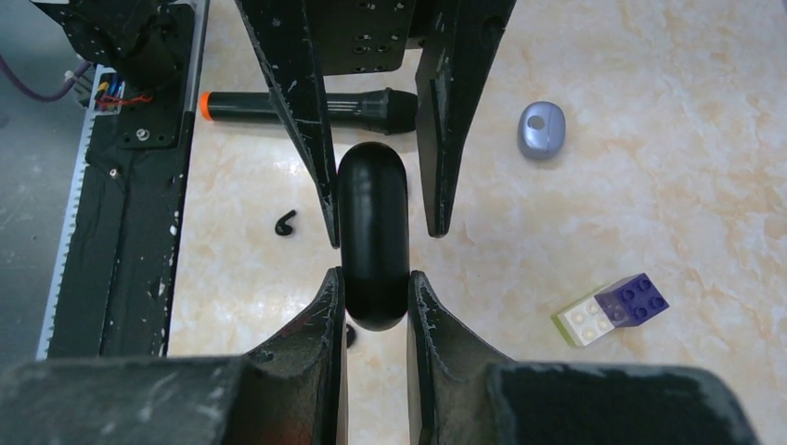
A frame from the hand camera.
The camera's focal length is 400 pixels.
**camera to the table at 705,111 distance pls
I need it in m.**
Around 0.441 m

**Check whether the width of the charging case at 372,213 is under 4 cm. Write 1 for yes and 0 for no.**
1

